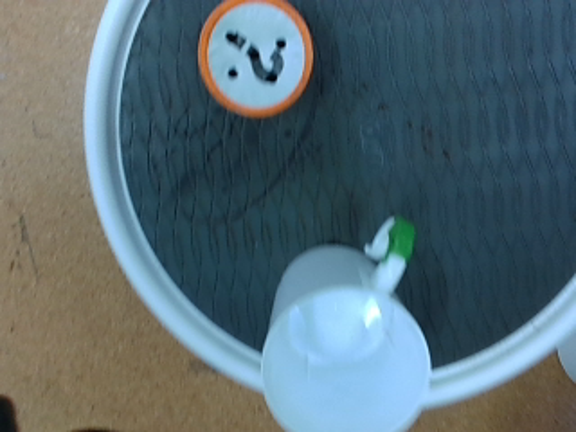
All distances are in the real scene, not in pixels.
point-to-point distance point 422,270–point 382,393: 81 mm
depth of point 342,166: 302 mm
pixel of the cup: 341,346
